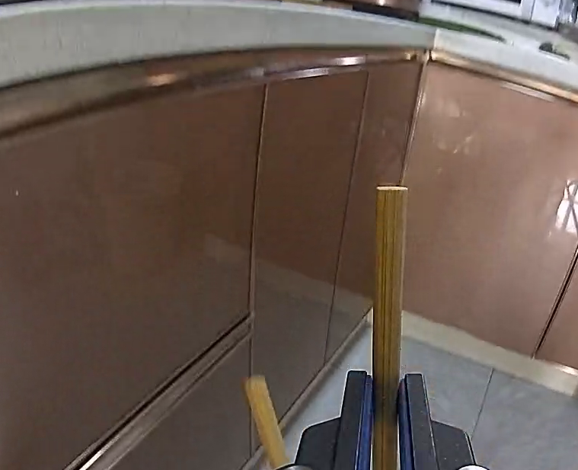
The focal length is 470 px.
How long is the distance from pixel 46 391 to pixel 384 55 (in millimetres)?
696

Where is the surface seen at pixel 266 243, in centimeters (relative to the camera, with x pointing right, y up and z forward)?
(-3.0, -1.1, 61.4)

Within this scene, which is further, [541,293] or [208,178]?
[541,293]

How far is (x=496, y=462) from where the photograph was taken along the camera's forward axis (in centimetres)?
87.1

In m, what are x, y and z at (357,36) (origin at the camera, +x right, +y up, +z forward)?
(0.087, 0.282, 0.618)

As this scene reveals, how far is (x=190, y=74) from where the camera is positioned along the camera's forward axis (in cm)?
38.7

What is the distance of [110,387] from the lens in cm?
41.7

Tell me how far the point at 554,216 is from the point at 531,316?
268 millimetres

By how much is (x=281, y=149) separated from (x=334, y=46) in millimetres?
160

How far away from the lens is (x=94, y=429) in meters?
0.407

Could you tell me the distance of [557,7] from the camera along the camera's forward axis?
3.697 ft

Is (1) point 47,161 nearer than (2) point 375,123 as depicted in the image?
Yes

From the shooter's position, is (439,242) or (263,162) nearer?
(263,162)

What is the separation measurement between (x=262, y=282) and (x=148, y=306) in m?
0.222

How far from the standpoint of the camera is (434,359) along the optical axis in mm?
1169

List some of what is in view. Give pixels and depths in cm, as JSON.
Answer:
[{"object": "upright bamboo chopstick", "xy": [391, 277], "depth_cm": 11.1}]

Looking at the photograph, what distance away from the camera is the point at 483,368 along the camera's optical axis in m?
1.140

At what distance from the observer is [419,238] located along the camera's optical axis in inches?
44.14
